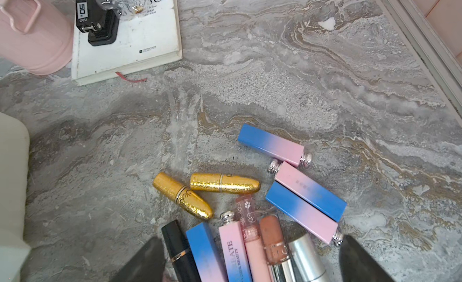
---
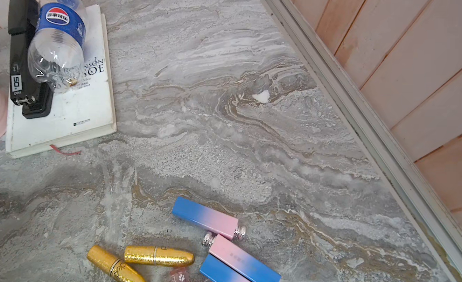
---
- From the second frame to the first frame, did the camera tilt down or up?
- down
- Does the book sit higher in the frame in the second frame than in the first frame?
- no
